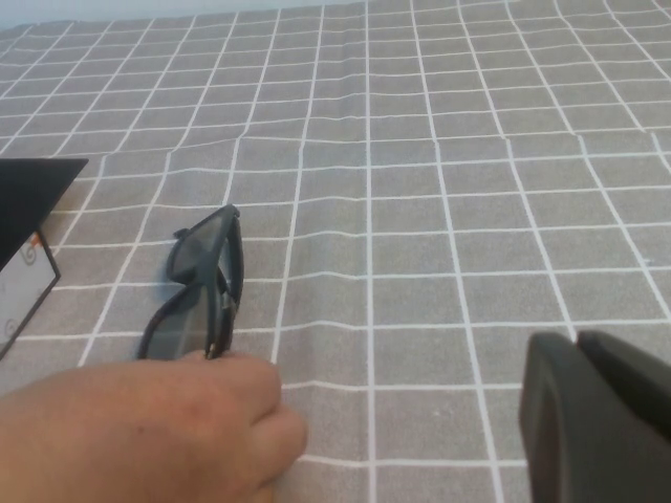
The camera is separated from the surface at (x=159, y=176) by 18.7 inches.
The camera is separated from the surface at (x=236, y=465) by 8.2 inches.
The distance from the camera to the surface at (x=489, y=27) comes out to 26.0 inches.
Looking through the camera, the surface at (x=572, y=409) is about 3.3 inches away.
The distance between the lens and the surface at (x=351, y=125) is 20.4 inches.
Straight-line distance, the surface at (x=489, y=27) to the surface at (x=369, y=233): 14.5 inches.
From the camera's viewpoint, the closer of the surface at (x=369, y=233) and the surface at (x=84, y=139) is the surface at (x=369, y=233).
